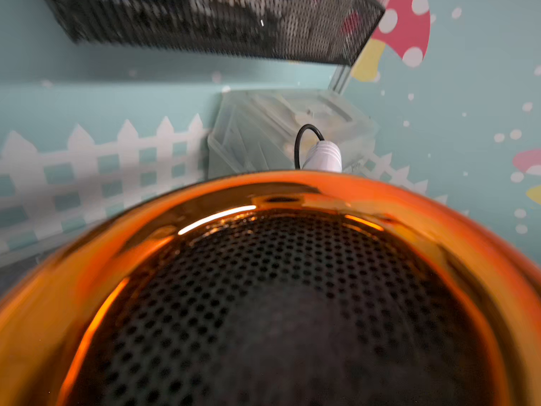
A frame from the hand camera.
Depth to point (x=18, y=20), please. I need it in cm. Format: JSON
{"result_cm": 24.3}
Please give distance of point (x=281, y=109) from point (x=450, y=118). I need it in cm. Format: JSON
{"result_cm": 43.9}
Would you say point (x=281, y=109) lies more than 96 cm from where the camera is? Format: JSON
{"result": false}
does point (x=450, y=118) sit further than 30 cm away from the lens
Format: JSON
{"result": true}
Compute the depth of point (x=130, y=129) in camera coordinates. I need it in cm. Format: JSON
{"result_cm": 38.6}
